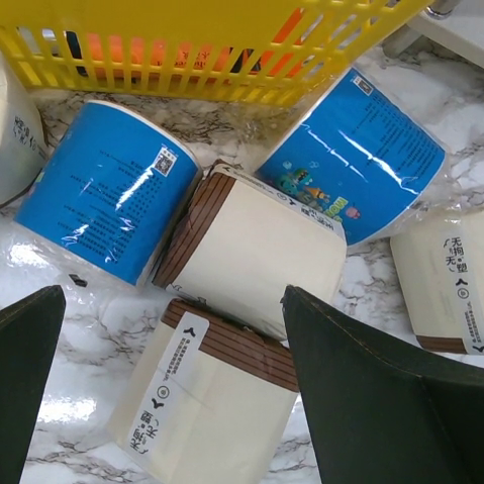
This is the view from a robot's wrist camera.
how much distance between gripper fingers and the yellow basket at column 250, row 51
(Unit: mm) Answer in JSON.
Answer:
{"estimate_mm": 215}
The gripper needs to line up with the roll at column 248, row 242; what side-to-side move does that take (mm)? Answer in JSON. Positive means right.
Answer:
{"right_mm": 45}
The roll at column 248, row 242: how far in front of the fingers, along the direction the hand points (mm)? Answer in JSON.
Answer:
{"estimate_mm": 85}
